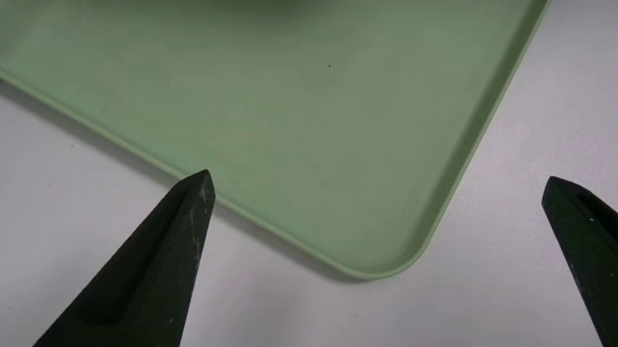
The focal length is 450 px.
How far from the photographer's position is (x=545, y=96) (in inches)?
10.43

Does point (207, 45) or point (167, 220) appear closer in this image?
point (167, 220)

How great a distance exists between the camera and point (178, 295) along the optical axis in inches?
3.70

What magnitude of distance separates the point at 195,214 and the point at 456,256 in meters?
0.180

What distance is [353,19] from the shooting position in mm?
256

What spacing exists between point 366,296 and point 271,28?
0.508ft

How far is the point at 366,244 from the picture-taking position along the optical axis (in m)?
0.236

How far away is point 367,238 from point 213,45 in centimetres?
13.2

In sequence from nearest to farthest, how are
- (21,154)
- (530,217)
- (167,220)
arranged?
1. (167,220)
2. (21,154)
3. (530,217)

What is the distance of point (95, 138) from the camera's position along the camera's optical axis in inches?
9.25

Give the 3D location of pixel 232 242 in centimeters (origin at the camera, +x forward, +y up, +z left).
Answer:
(23.3, -3.6, 3.9)

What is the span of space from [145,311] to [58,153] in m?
0.185

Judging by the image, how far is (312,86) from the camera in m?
0.248

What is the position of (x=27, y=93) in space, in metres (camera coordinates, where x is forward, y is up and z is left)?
(0.235, 0.039, 0.140)

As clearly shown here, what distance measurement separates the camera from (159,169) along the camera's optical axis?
235 mm

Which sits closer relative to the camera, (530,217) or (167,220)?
(167,220)

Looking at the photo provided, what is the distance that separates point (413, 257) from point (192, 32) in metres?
0.167

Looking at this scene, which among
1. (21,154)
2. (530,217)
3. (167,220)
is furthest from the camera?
(530,217)

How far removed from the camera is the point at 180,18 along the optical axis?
0.246m

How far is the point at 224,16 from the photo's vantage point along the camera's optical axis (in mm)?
249

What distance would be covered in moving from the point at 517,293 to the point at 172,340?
21.6 centimetres

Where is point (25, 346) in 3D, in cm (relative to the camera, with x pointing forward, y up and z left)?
(21.6, -8.3, 13.5)

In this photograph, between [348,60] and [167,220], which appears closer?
[167,220]
